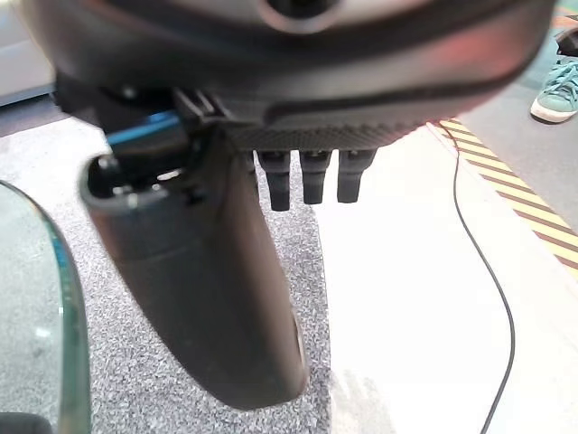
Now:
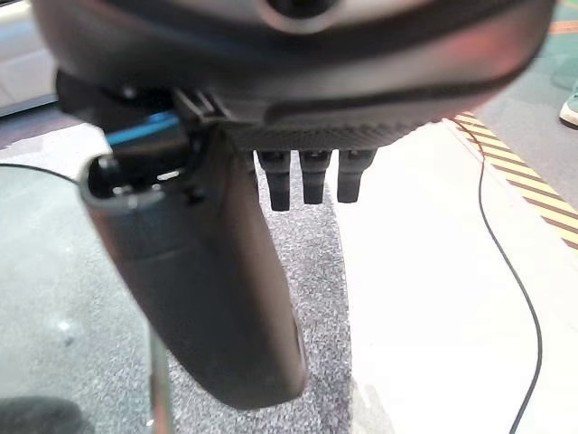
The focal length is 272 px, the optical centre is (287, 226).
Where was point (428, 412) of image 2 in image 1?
[406, 408]
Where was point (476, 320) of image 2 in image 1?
[451, 314]
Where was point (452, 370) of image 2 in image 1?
[428, 364]
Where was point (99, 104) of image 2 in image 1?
on the gripper
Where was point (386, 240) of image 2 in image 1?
[365, 237]
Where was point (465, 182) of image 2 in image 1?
[440, 177]
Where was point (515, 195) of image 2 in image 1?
[488, 190]
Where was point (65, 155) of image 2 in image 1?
[34, 157]
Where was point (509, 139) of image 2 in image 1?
[483, 135]
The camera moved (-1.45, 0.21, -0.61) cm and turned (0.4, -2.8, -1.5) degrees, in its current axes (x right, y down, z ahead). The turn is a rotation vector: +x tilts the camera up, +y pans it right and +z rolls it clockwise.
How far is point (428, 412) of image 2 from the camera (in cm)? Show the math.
In image 1: (406, 408)
Lens distortion: small
Corrected for the turn = (406, 408) rotated by (-0.4, 2.8, 1.5) degrees = (418, 418)
Parallax in x = 418 - 428 = -10 px
Pixels from centre = 418 - 287 = 131 px
Depth = (focal length * move right - pixels from centre * move ahead) / parallax = (272 * (-1.45) - 131 * (-0.61)) / (-10) = (-394.4 - (-79.91)) / (-10) = -314.49 / (-10) = 31.4 cm
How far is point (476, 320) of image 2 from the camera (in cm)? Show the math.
In image 1: (451, 314)
Lens distortion: small
Corrected for the turn = (451, 314) rotated by (-0.4, 2.8, 1.5) degrees = (468, 323)
Parallax in x = 468 - 476 = -8 px, too small to triangulate
Depth ≈ 37.0 cm
